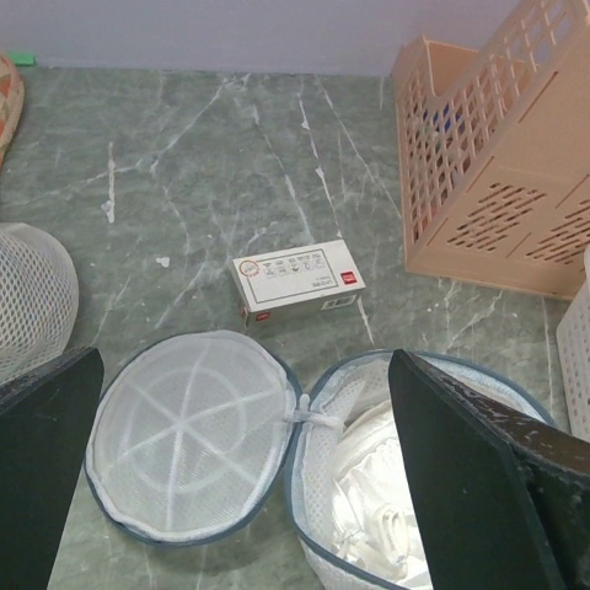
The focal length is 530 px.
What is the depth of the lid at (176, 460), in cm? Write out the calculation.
Actual size ≈ 15.7 cm
Opposite edges: (136, 536), (244, 336)
Size in pixels = √((244 − 136)² + (536 − 336)²) = 227 px
Depth = focal length × actual size / size in pixels = 530 × 15.7 / 227 = 36.7 cm
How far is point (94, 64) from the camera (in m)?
0.61
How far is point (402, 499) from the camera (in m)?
0.39
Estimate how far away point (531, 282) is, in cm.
53.4
